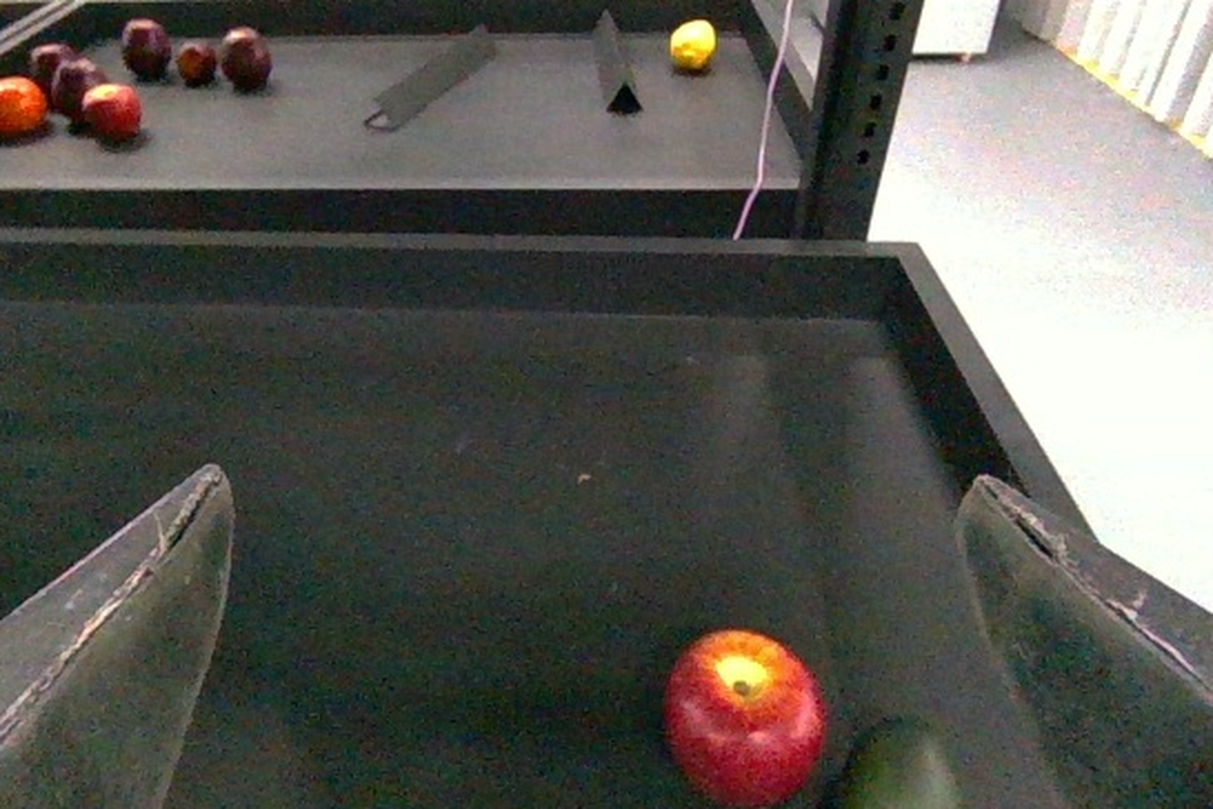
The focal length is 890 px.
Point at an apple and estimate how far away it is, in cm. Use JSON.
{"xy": [745, 716], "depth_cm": 43.1}
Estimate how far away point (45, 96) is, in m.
1.294
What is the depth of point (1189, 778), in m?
0.070
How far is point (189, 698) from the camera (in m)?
0.088
